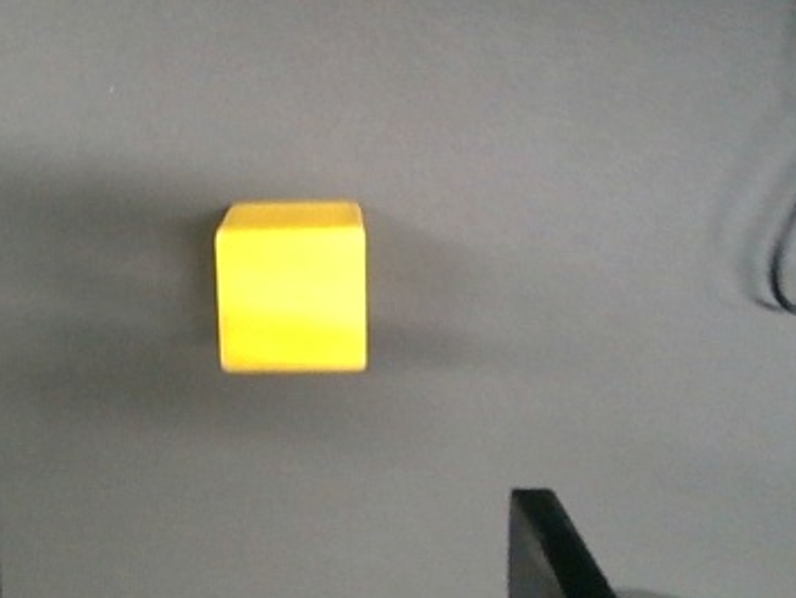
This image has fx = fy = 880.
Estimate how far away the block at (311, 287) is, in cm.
29.3
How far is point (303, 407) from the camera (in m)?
0.352
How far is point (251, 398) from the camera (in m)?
0.352
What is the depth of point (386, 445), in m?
0.354
